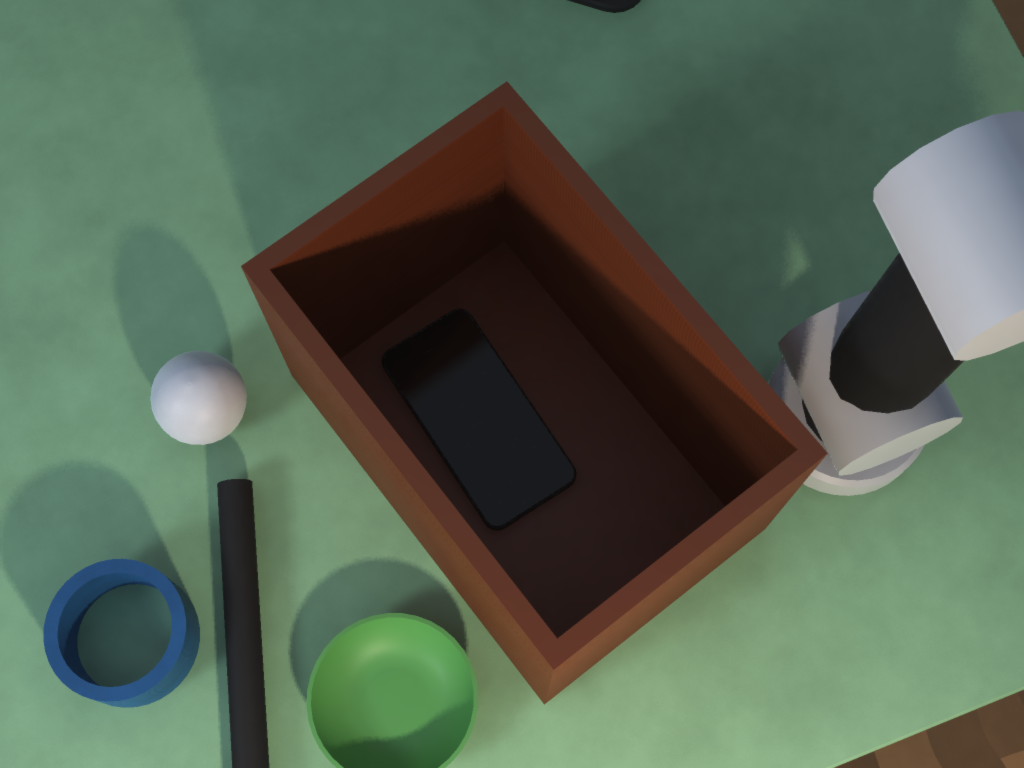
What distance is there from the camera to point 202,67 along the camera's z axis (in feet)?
3.85

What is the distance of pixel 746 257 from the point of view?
112.8 centimetres

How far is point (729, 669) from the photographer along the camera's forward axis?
103.9 cm

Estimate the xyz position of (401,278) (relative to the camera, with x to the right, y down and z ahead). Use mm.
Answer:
(-77, -74, 1048)

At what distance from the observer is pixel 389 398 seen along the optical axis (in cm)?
109.2

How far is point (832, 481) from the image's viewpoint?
104.5 centimetres

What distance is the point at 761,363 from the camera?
110.4 centimetres

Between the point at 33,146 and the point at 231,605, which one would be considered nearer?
the point at 231,605

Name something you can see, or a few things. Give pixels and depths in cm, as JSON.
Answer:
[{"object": "phone", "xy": [479, 419], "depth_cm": 107.9}, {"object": "ball", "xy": [198, 397], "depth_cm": 102.7}]

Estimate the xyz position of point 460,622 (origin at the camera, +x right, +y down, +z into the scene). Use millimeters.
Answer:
(-36, 167, 1048)

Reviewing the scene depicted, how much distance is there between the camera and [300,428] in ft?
3.57

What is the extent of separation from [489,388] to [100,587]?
30.5 cm

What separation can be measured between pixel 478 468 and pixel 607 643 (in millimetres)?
184

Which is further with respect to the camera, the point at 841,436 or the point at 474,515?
the point at 474,515

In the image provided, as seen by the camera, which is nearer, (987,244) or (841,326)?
(987,244)

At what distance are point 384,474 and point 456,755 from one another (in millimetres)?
198

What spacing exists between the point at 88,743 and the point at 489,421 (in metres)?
0.35

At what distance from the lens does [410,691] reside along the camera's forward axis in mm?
1030
